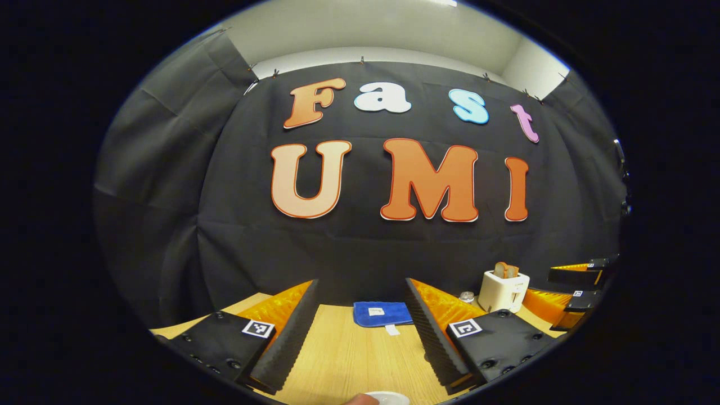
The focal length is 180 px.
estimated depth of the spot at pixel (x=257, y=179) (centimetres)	59.1
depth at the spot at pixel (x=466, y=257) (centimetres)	54.0
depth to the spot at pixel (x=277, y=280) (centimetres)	56.2
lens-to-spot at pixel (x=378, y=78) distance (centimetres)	64.7
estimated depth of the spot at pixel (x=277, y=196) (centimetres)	58.8
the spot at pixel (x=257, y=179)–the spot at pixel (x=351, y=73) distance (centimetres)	71.5
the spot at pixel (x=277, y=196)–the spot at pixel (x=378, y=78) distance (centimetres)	75.0
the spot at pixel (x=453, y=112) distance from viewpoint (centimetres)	59.4
